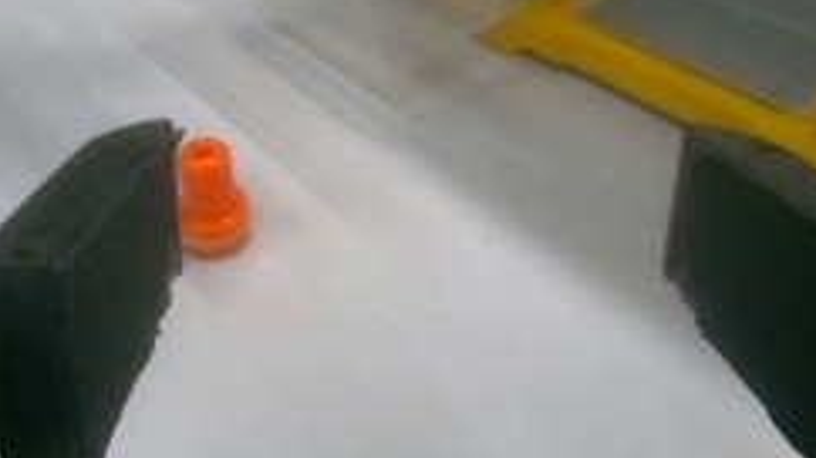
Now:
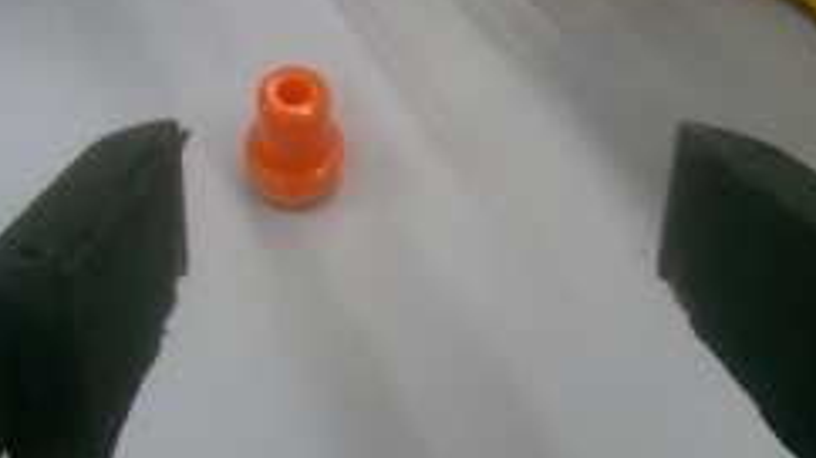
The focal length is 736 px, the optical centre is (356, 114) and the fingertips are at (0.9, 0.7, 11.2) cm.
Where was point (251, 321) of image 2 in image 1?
[190, 340]
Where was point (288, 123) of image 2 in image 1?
[203, 175]
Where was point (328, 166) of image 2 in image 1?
[239, 217]
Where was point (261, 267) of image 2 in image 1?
[195, 304]
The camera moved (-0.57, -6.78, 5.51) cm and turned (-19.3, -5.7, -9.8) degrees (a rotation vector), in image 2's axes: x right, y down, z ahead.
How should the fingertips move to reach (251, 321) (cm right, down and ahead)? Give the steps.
In image 1: (190, 340)
Lens distortion: small
Without the rotation = (190, 340) rotated by (19.3, 5.7, 9.8) degrees = (257, 61)
Shift in y = 61 - 321 = -260 px
Pixels from centre = 61 - 114 = -53 px
Depth = (focal length × move down - pixels from centre × move ahead) / shift = (736 × (-6.78) - (-53) × 5.51) / (-260) = (-4990.08 - (-292.03)) / (-260) = -4698.05 / (-260) = 18.1 cm
Right of the camera = (x - centre x) × depth / focal length = (251 - 356) × 18.1 / 736 = -2.6 cm
Down from the camera = (y - centre y) × depth / focal length = (321 - 114) × 18.1 / 736 = 5.1 cm
Offset = (right, down, depth) - fingertips = (-2.6, 5.1, 18.1) - (0.9, 0.7, 11.2) = (-3.5, 4.4, 6.9) cm
Between the fingers? no
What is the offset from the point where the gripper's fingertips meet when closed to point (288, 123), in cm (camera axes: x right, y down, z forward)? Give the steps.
In image 1: (203, 175)
Lens distortion: small
Without the rotation = (203, 175) rotated by (19.3, 5.7, 9.8) degrees = (288, -97)
Shift in y = -97 - 123 = -220 px
Pixels from centre = -97 - 114 = -211 px
Depth = (focal length × move down - pixels from centre × move ahead) / shift = (736 × (-6.78) - (-211) × 5.51) / (-220) = (-4990.08 - (-1162.61)) / (-220) = -3827.47 / (-220) = 17.4 cm
Right of the camera = (x - centre x) × depth / focal length = (288 - 356) × 17.4 / 736 = -1.6 cm
Down from the camera = (y - centre y) × depth / focal length = (123 - 114) × 17.4 / 736 = 0.2 cm
Offset = (right, down, depth) - fingertips = (-1.6, 0.2, 17.4) - (0.9, 0.7, 11.2) = (-2.5, -0.5, 6.2) cm
Between the fingers? no
